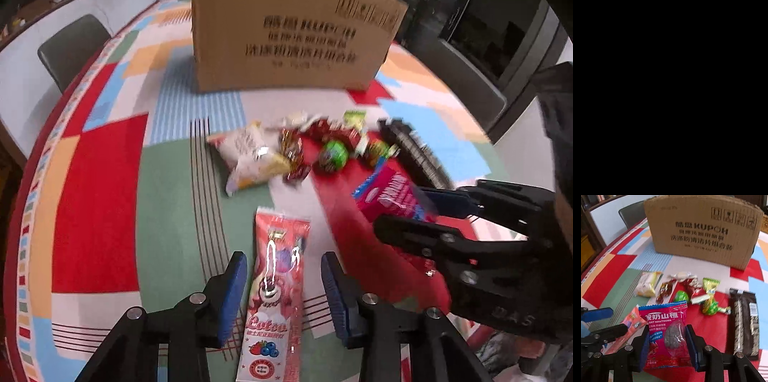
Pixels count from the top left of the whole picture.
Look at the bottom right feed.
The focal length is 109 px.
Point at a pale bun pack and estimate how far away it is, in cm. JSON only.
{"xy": [647, 284], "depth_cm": 19.2}
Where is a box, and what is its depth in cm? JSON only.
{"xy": [704, 234], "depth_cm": 18.0}
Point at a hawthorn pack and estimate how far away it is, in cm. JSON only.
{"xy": [667, 332], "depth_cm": 10.7}
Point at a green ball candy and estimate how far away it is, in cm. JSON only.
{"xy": [681, 295], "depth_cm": 17.3}
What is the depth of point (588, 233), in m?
0.724
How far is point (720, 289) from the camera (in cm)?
19.4
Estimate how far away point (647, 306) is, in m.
0.119
